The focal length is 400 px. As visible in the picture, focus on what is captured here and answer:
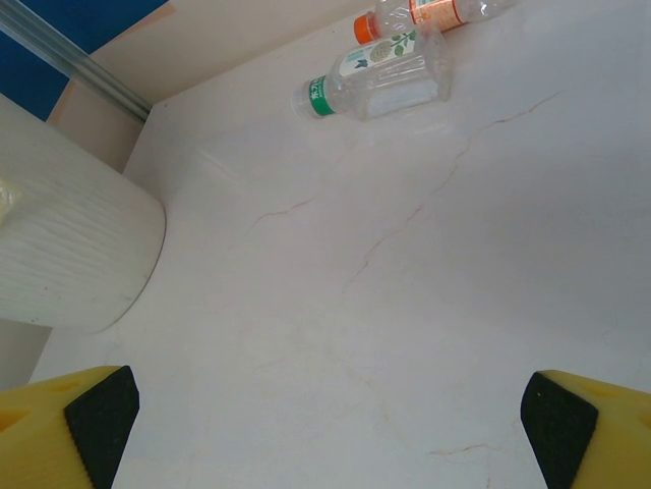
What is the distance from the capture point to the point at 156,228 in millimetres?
540

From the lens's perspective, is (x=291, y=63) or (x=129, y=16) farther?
(x=129, y=16)

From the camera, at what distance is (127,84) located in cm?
76.2

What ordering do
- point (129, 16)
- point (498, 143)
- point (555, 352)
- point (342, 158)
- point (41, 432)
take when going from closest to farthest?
point (41, 432) → point (555, 352) → point (498, 143) → point (342, 158) → point (129, 16)

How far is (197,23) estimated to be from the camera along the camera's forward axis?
0.60m

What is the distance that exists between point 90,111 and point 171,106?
0.15m

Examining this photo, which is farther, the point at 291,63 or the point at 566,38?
the point at 291,63

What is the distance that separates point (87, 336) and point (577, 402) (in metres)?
0.62

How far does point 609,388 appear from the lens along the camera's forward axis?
0.265ft

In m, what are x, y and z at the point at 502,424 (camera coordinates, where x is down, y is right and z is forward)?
(0.107, 0.107, 0.236)

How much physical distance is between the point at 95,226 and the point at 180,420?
24.2 centimetres

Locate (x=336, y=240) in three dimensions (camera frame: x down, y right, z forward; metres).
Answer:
(-0.003, 0.012, 0.371)

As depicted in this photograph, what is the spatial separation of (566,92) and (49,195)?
19.34 inches

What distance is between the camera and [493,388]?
247 mm

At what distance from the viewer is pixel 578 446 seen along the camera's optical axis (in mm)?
76

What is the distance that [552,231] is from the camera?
0.27 metres

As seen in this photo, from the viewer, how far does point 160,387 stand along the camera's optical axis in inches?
16.69
